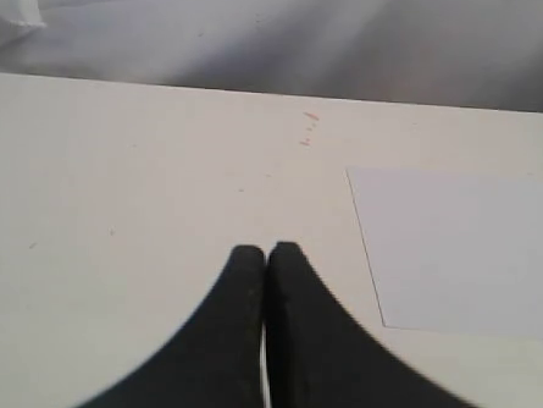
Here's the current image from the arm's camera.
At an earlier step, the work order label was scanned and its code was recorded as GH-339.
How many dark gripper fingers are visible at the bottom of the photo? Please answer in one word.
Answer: Two
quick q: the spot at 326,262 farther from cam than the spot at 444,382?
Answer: yes
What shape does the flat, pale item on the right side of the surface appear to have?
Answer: It appears to be rectangular.
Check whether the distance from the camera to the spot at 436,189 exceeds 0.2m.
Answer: yes
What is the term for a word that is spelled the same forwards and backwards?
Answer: Such a word is called a palindrome.
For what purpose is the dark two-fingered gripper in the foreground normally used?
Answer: It is normally used for grasping and holding objects.
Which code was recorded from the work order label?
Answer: The code GH-339.
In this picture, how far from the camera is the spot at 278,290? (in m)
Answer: approx. 0.107m
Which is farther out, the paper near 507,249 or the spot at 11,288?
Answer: the paper near 507,249
